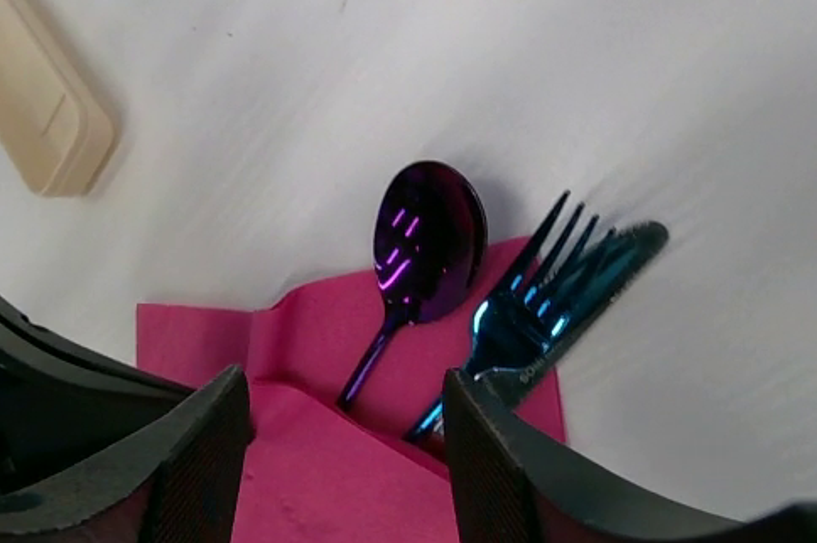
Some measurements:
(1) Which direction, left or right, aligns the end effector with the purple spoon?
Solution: right
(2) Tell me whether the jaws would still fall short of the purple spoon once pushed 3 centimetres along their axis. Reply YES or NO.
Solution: YES
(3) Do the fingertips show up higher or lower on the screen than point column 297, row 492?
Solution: higher
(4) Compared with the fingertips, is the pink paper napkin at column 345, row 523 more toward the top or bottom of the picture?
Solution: bottom
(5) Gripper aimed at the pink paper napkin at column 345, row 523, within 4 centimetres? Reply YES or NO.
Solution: NO
